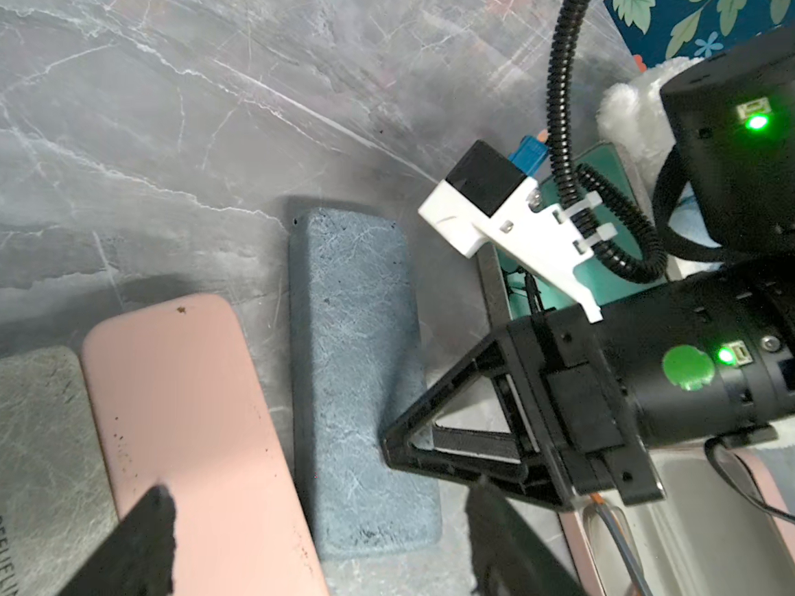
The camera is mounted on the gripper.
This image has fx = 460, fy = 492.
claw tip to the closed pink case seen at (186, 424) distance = 116 mm
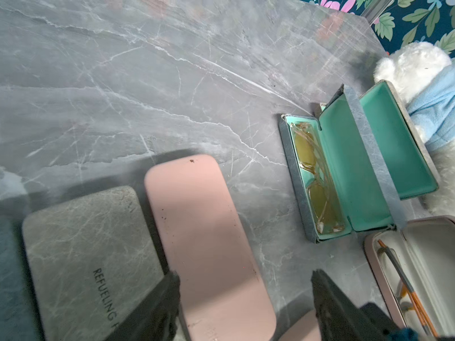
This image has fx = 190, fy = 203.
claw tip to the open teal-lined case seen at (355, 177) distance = 196 mm
